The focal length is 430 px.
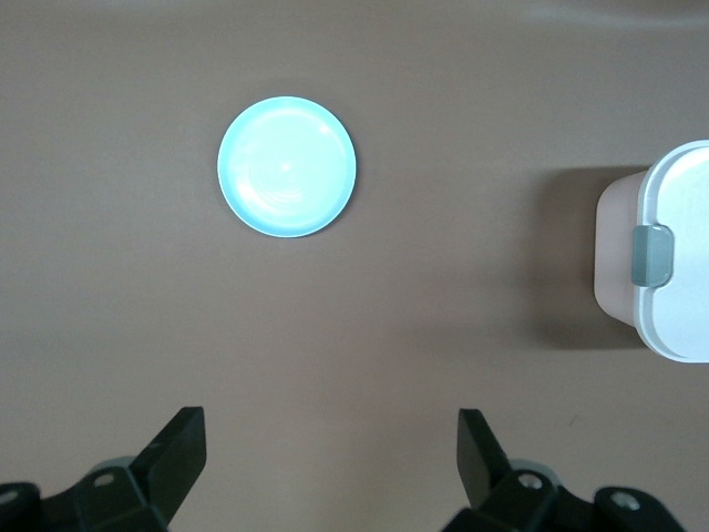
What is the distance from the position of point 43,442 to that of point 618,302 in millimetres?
826

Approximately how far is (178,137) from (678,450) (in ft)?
2.79

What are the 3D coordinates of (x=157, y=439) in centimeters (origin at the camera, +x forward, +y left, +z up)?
(12.6, 5.9, -5.0)

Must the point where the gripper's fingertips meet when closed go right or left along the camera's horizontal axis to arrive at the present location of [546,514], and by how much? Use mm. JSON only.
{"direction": "right", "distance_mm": 52}

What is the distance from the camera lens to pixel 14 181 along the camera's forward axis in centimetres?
59.3

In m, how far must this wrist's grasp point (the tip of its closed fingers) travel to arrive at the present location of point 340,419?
0.49

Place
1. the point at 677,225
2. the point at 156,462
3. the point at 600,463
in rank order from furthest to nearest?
the point at 600,463
the point at 677,225
the point at 156,462

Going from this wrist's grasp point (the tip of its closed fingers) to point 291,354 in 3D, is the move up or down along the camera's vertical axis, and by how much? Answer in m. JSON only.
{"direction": "down", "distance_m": 0.057}

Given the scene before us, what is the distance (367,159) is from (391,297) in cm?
19.5

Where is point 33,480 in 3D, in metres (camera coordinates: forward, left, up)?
(0.636, 0.483, -0.313)

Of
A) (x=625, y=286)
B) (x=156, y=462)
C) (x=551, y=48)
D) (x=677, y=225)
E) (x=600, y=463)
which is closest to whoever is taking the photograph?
(x=156, y=462)

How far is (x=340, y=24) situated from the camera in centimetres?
57.2

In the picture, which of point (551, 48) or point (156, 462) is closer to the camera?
point (156, 462)

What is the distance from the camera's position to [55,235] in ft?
1.97

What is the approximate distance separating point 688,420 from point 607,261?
0.970 ft

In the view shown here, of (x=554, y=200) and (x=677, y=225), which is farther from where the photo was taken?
(x=554, y=200)

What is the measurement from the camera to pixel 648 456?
63.3cm

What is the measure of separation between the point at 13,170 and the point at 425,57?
589 millimetres

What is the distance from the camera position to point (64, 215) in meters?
0.60

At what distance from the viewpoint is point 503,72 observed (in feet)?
1.90

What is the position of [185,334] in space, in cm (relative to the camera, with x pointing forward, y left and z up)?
(61.4, 24.7, -9.1)

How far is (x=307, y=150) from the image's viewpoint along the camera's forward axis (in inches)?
23.03

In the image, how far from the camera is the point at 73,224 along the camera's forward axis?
1.964 ft

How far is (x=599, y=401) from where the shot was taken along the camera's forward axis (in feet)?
2.05

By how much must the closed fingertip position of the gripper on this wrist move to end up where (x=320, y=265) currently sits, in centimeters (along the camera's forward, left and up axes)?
(44.0, 4.2, 7.0)

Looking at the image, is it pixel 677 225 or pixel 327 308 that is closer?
pixel 677 225

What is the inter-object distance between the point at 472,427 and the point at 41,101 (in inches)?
27.82
